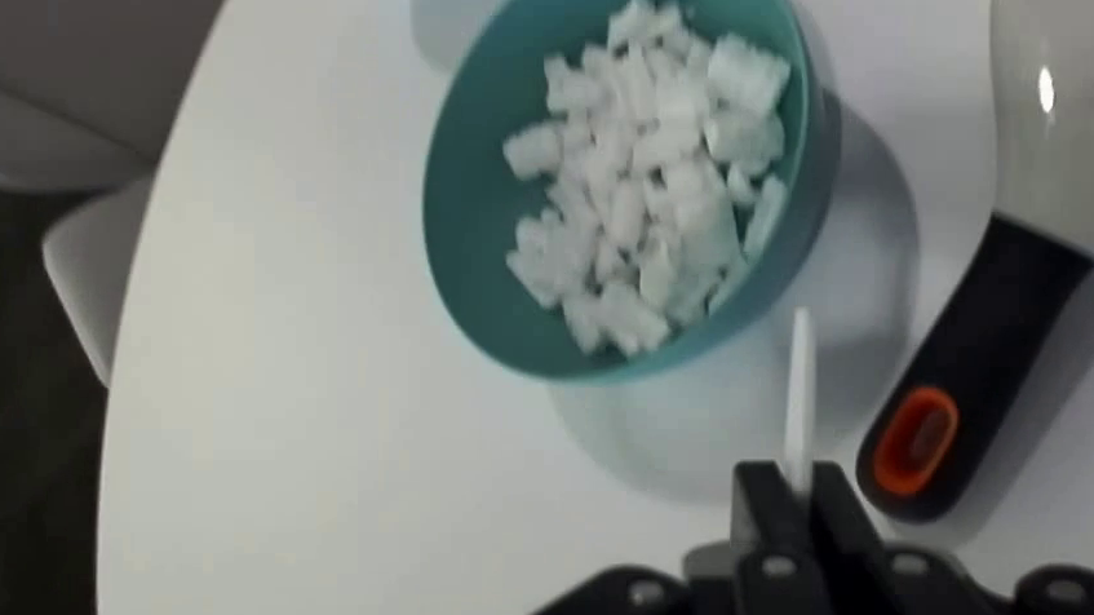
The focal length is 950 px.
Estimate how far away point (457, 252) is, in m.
0.403
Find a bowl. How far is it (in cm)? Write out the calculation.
Pixel: (550, 20)
Opposite edges: (426, 167), (833, 167)
Span in the image = 833 - 426 = 407 px
Actual span ≈ 16.9 cm
Distance from the camera = focal length × actual span / span in the image = 950 × 16.9 / 407 = 39.4 cm
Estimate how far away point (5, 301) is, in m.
2.239
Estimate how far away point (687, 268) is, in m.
0.368
